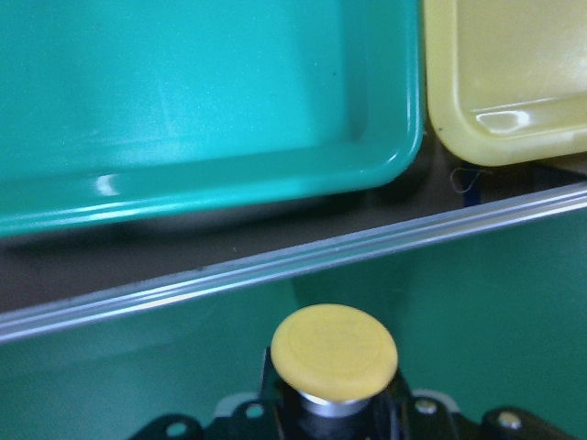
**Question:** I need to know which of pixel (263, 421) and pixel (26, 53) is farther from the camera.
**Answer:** pixel (26, 53)

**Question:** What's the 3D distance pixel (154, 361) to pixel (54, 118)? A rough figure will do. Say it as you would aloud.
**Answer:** five inches

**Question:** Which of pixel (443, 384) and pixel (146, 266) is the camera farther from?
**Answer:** pixel (146, 266)

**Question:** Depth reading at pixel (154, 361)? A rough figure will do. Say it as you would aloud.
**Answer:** seven inches

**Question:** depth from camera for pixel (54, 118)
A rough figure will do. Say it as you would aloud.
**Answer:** eight inches

